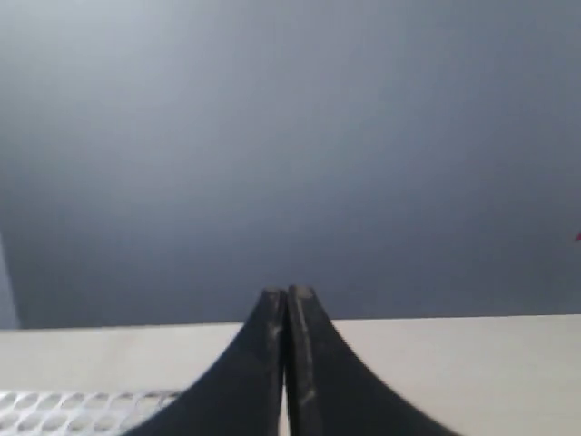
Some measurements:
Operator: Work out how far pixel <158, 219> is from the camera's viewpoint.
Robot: 96.3 centimeters
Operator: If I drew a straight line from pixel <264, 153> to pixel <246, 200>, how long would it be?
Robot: 10.7 centimeters
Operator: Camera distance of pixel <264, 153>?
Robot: 90.9 centimeters
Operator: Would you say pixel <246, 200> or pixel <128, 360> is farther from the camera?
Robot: pixel <246, 200>
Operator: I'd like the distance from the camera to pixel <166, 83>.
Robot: 89.2 centimeters
